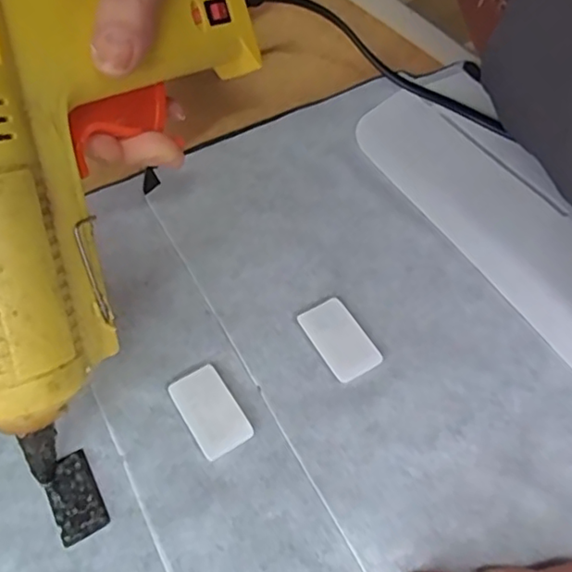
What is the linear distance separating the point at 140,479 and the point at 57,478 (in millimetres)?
28

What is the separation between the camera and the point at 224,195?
10.78 inches

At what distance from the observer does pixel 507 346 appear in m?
0.230

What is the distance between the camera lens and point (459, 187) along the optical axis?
279mm

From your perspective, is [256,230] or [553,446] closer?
[553,446]

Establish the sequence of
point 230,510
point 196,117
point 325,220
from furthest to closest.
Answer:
point 196,117 → point 325,220 → point 230,510

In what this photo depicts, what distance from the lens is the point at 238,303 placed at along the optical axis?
244 mm

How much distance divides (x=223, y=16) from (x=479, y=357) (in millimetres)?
176

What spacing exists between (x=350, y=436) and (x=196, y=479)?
5.5cm

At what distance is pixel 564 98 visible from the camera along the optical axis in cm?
24.0

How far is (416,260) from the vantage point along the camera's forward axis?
0.831 feet

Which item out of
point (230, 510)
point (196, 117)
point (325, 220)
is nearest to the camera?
point (230, 510)

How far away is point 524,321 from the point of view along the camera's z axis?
23.7 cm

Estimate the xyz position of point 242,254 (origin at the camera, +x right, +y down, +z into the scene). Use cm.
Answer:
(-1.9, -1.4, 25.6)

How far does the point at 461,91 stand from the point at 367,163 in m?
0.078

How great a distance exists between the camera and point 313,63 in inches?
13.23

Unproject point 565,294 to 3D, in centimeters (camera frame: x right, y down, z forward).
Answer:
(10.9, 0.3, 24.3)

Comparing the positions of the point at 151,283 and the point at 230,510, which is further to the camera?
the point at 151,283

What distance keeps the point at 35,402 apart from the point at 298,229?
0.133m

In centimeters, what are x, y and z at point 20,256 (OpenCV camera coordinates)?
(-7.9, -0.9, 17.1)

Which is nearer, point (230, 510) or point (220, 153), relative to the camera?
point (230, 510)

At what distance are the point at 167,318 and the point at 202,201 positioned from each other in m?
0.063

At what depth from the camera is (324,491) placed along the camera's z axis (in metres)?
0.204
